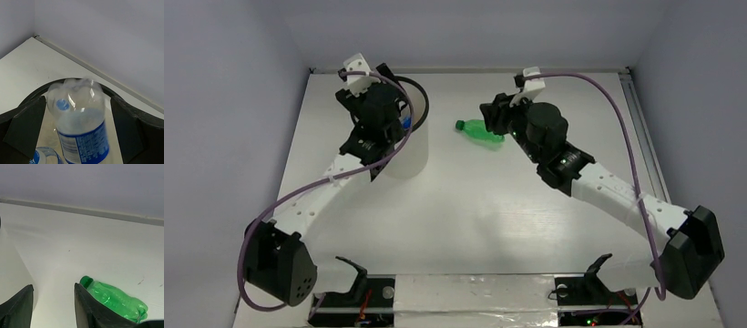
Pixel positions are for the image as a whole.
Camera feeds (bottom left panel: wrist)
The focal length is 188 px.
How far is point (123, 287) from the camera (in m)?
0.436
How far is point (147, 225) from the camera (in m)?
0.528
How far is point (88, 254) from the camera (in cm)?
51.3
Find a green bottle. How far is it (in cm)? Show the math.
Position in the image: (115, 300)
Opposite edges: (79, 281), (147, 316)
Size in the image = √((147 - 79)² + (316 - 281)²) = 76 px
Real size ≈ 15.4 cm
Depth = focal length · real size / size in the image = 188 · 15.4 / 76 = 38.1 cm
